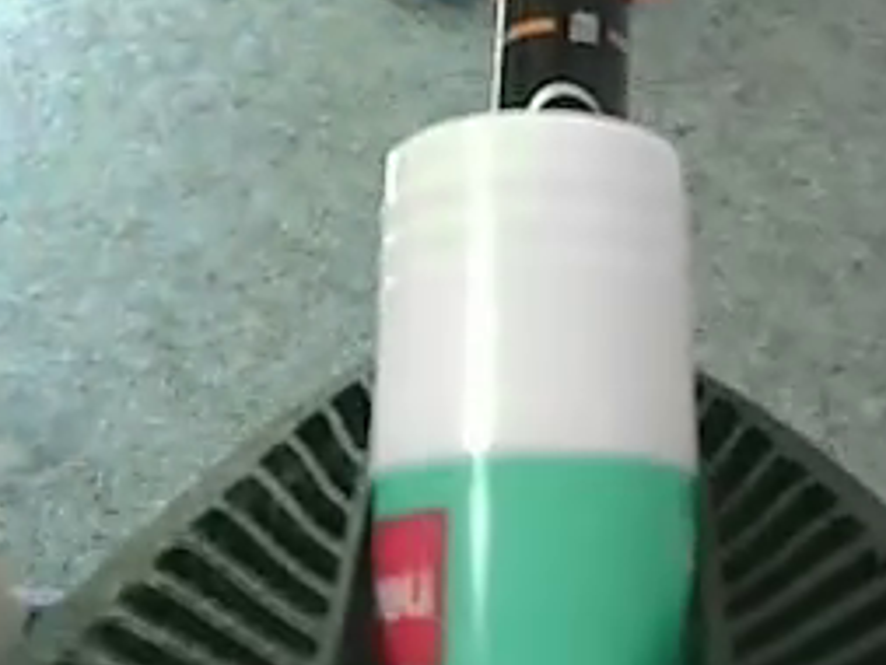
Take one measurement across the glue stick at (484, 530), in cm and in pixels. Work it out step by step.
Actual size ≈ 2.2 cm
Edges: (372, 530), (691, 530)
Apparent size = 691 - 372 = 319 px
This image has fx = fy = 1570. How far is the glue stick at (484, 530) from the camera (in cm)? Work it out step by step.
Depth = focal length · actual size / apparent size = 1570 · 2.2 / 319 = 10.8 cm
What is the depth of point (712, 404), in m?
0.123
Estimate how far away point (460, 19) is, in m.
0.492
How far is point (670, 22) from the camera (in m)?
0.485
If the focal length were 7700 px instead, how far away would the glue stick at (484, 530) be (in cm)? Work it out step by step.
Depth = focal length · actual size / apparent size = 7700 · 2.2 / 319 = 53.1 cm
